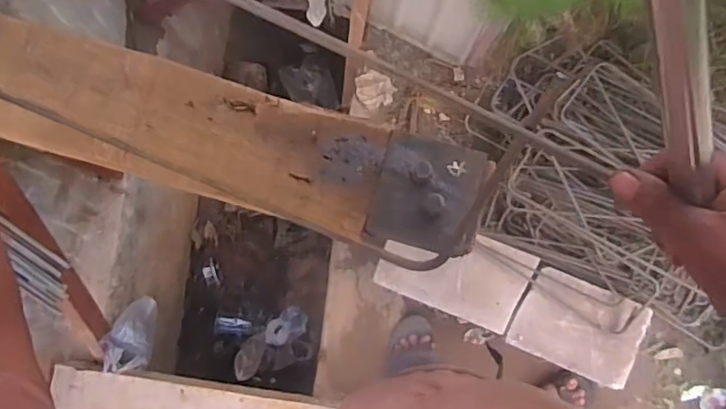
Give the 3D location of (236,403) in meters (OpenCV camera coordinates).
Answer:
(-0.289, 0.453, 1.261)

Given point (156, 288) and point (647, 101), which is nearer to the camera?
point (647, 101)

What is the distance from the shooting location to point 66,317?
4.017ft

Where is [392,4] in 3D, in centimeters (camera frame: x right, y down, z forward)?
(6.6, -44.5, 125.3)

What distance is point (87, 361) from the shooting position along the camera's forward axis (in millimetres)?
1316

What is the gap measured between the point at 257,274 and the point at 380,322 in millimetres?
622

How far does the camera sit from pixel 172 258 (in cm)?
167.8

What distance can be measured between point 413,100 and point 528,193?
358 mm

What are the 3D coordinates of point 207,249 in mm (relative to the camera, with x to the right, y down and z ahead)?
(-515, 150, 1840)

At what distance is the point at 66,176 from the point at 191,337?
708mm

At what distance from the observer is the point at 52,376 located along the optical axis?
125.0 centimetres

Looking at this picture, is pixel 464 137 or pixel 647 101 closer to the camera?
pixel 647 101

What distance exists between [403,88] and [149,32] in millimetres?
709

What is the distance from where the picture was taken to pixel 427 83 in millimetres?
1376

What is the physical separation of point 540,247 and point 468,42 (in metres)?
0.496

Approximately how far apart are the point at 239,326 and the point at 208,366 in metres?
0.160

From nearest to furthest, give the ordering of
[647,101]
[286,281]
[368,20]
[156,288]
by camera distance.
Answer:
[647,101], [368,20], [156,288], [286,281]

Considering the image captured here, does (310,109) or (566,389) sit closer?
(310,109)

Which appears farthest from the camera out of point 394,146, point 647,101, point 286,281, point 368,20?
point 286,281

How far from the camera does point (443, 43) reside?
1308 mm

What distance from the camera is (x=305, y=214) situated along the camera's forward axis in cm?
52.7

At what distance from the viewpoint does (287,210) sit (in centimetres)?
53.0

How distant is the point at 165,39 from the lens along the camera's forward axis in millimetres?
1549
